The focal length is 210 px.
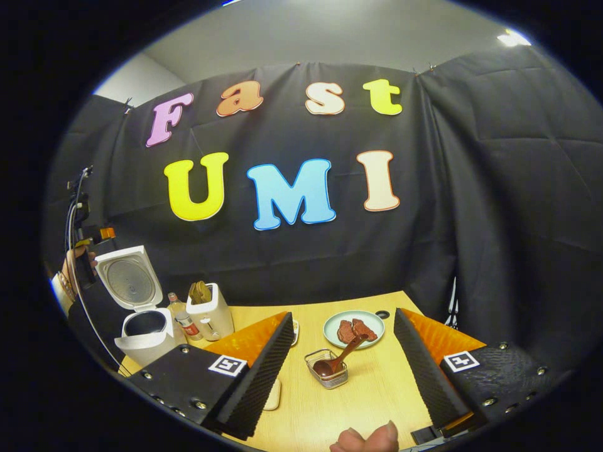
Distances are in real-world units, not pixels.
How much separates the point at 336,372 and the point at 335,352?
157 mm

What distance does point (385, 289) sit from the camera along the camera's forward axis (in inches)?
34.49

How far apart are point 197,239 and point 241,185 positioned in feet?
1.115

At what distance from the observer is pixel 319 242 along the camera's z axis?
2.803ft

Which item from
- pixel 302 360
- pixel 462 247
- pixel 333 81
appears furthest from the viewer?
pixel 333 81

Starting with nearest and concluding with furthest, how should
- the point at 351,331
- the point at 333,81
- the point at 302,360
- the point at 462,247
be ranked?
the point at 302,360 → the point at 351,331 → the point at 462,247 → the point at 333,81

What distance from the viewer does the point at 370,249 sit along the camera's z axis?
33.53 inches

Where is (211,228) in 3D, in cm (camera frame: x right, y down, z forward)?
(-40.0, 0.9, 83.6)

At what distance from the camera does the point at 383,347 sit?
18.24 inches

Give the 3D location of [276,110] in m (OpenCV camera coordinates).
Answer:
(-0.143, -0.586, 0.769)

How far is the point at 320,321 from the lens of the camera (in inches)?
25.62

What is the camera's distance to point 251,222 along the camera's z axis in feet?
2.766

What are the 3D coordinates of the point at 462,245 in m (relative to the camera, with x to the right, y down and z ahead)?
(0.655, 0.093, 0.636)

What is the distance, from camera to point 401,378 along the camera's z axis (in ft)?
1.065

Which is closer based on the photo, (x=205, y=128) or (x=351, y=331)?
(x=351, y=331)

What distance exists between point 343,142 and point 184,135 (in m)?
0.762

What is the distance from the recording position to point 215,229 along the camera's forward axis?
838mm

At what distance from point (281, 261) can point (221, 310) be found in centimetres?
35.9

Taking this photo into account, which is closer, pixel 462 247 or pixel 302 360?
pixel 302 360

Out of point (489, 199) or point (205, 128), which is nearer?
point (489, 199)

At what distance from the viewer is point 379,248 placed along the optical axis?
846 mm

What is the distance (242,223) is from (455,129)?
1056 millimetres

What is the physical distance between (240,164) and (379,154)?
1.964 feet
